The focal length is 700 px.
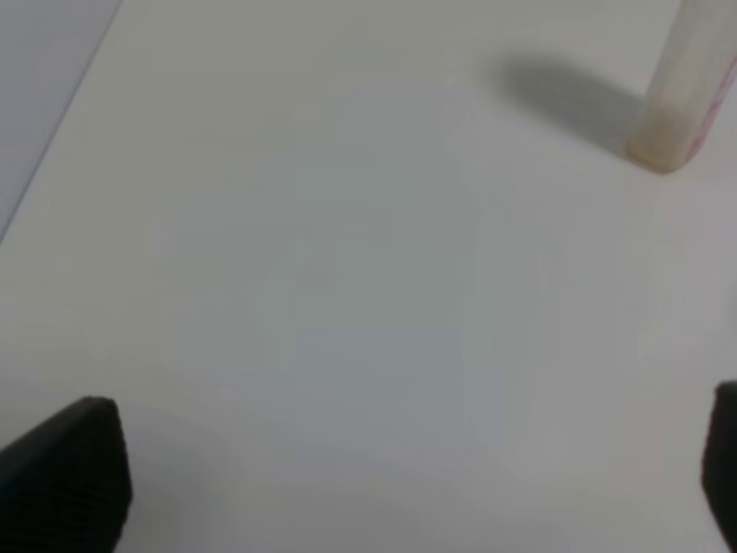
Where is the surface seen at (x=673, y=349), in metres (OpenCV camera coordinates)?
(0.149, 0.038, 0.345)

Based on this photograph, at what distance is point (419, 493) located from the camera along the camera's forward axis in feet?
0.975

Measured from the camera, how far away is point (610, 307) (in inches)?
14.27

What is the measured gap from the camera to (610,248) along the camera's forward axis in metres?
0.389

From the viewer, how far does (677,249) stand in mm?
388

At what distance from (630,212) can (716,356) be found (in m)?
0.101

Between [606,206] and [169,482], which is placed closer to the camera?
[169,482]

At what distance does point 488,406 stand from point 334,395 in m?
0.071

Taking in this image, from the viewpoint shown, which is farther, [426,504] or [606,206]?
[606,206]

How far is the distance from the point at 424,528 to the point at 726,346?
17.6 centimetres

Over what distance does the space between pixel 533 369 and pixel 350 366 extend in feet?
0.288

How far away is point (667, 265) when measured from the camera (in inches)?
14.99

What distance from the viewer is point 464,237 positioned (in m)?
0.393

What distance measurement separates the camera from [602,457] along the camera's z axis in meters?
0.308

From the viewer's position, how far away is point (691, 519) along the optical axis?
0.289 meters

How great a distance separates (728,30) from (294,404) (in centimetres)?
28.6

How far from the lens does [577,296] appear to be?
0.367m

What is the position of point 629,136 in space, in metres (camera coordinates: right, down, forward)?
(0.163, -0.085, 0.439)

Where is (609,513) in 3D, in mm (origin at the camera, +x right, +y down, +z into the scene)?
(100, 99, 292)

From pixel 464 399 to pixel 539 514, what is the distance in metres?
0.059
